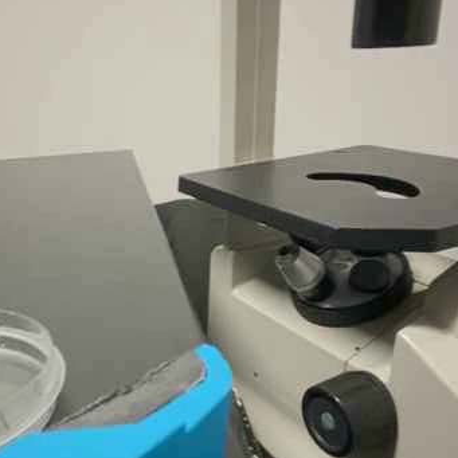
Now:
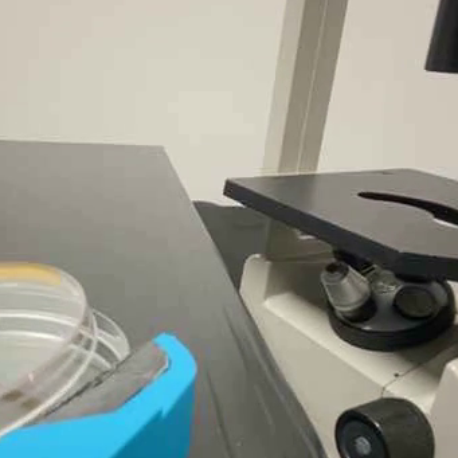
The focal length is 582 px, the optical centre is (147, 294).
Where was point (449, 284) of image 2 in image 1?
[404, 254]
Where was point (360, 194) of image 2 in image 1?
[308, 175]
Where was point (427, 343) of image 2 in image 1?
[385, 314]
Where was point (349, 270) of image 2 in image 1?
[301, 251]
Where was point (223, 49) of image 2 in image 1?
[188, 47]
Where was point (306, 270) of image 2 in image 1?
[269, 256]
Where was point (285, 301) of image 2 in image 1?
[252, 288]
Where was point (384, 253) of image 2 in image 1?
[320, 231]
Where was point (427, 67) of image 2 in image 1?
[354, 45]
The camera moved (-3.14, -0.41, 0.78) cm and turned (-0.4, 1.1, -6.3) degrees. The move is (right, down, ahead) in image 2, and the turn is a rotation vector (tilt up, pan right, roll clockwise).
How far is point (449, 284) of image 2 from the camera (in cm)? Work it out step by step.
Match in image 1: (404, 254)
Lens distortion: small
With the camera's turn undone = (404, 254) rotated by (0.4, -1.1, 6.3) degrees = (394, 278)
Disparity in x = 394 - 449 = -55 px
Pixels from centre = 394 - 147 = 247 px
Depth = (focal length * move right - pixels from centre * move ahead) / disparity = (582 * (-3.14) - 247 * 0.78) / (-55) = (-1827.48 - 192.66) / (-55) = -2020.14 / (-55) = 36.7 cm
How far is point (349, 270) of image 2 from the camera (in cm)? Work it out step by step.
Match in image 1: (301, 251)
Lens distortion: small
With the camera's turn undone = (301, 251) rotated by (0.4, -1.1, 6.3) degrees = (293, 264)
Disparity in x = 293 - 349 = -56 px
Pixels from centre = 293 - 147 = 146 px
Depth = (focal length * move right - pixels from centre * move ahead) / disparity = (582 * (-3.14) - 146 * 0.78) / (-56) = (-1827.48 - 113.88) / (-56) = -1941.36 / (-56) = 34.7 cm
